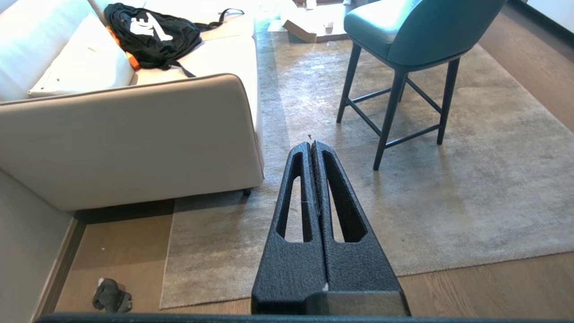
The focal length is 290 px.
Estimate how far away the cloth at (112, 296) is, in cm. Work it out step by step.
Actual size ~ 13.5 cm
Opposite edges: (95, 291), (132, 303)
Apparent size = sqrt((132 - 95)**2 + (303 - 291)**2) = 39 px
Distance from the camera = focal length * actual size / apparent size = 290 * 13.5 / 39 = 100.4 cm
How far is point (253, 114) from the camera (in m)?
1.034
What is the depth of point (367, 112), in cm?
161.9
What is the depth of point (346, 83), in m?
1.379
